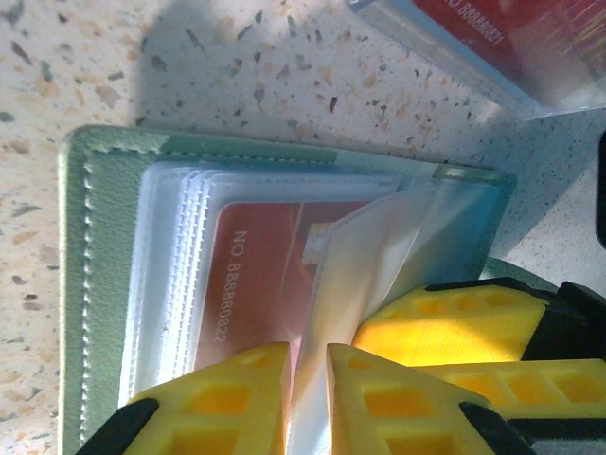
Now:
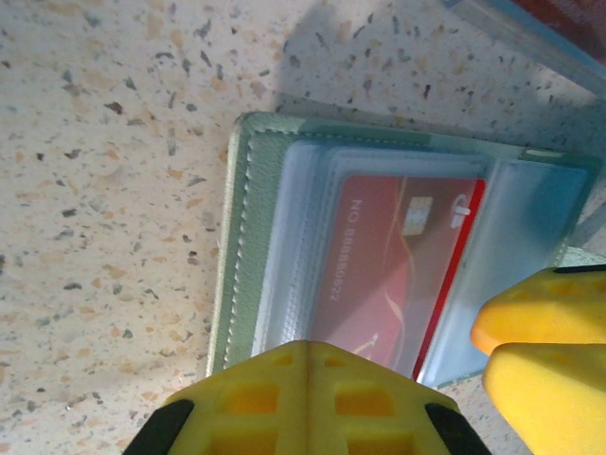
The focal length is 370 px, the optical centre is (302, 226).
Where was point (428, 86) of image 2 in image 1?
[334, 99]
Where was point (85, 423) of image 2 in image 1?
out of view
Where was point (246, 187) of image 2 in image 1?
[88, 220]
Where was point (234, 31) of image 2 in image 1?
[63, 19]
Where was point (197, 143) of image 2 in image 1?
[21, 163]
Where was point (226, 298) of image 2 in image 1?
[73, 351]
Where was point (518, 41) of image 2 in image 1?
[434, 54]
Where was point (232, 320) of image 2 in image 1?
[86, 375]
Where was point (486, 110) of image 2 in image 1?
[401, 126]
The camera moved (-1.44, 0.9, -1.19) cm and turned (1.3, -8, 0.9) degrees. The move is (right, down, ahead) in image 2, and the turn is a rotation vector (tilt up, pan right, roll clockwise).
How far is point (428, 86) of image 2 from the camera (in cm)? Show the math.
In image 1: (334, 99)
Lens distortion: small
Without the rotation = (334, 99) rotated by (-1.3, 8, -0.9) degrees = (385, 105)
Disparity in x = 385 - 428 = -43 px
Pixels from centre = 385 - 302 = 83 px
Depth = (focal length * move right - pixels from centre * move ahead) / disparity = (370 * (-1.44) - 83 * (-1.19)) / (-43) = (-532.8 - (-98.77)) / (-43) = -434.03 / (-43) = 10.1 cm
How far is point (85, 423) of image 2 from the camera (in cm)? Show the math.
In image 1: out of view, so can't triangulate
Depth by eye ~ 8.7 cm
